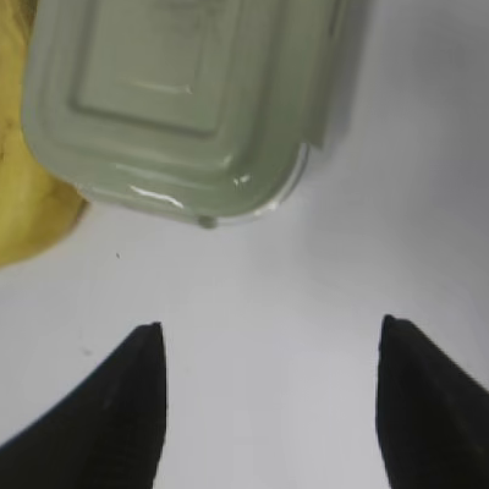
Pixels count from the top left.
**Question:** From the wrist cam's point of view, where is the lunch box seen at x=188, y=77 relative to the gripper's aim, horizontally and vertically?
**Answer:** left: 0.9 inches; up: 1.6 inches

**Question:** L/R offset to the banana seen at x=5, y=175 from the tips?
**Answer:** left: 4.0 inches

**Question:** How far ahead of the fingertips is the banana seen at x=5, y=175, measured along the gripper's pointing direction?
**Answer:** 5.1 inches

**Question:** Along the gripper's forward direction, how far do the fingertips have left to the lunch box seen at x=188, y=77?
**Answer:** 3.8 inches

